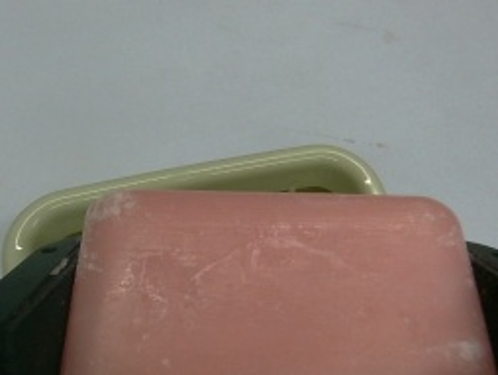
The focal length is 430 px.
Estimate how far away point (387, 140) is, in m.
0.19
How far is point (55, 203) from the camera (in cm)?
13.2
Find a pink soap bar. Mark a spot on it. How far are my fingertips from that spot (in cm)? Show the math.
Where the fingertips would meet: pixel (260, 264), depth ~ 11.4 cm
Pink soap bar: pixel (277, 346), depth ~ 6.8 cm
Forward = object depth - fingertip depth = 6.8 - 11.4 = -4.6 cm
Right of the fingertips ~ -0.1 cm
Down from the fingertips ~ 1.0 cm
Distance = sqrt(forward**2 + right**2 + down**2) = sqrt((-4.6)**2 + (-0.1)**2 + 1.0**2) = 4.7 cm
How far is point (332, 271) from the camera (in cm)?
7.4
